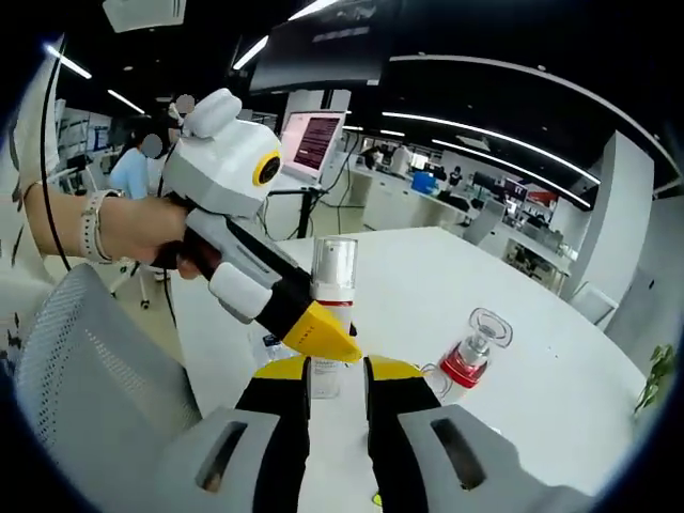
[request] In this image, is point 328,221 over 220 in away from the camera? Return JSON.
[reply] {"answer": false}
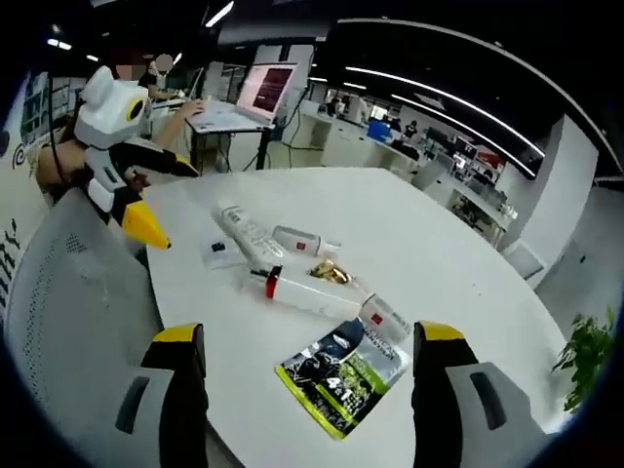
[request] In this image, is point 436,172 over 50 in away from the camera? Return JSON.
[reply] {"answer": true}
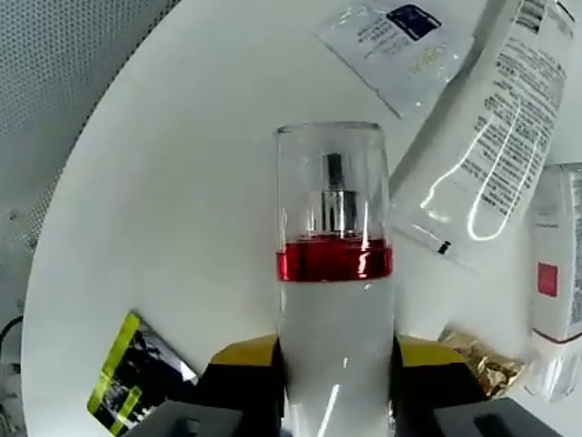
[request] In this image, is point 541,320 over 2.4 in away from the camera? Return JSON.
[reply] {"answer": true}
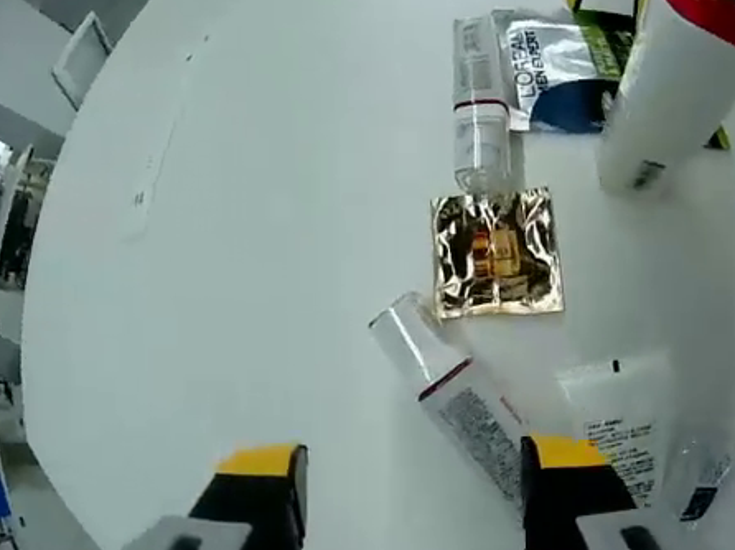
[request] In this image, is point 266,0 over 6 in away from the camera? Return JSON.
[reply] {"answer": true}
